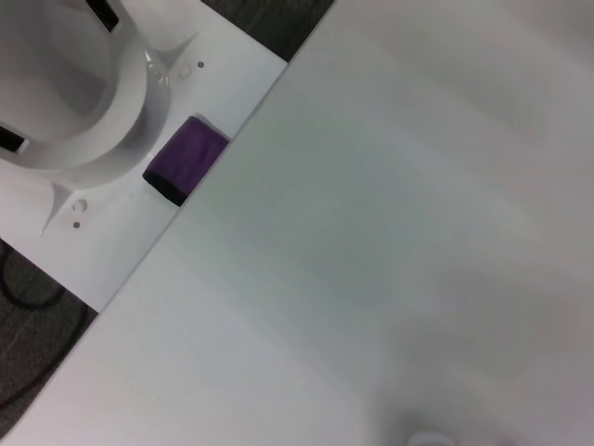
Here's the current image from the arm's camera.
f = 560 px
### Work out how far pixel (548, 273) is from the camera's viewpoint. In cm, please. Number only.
19.7

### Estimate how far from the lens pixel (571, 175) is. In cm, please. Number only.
20.1

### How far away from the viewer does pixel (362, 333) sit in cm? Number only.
19.5

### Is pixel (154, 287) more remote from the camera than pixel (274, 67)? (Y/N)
N

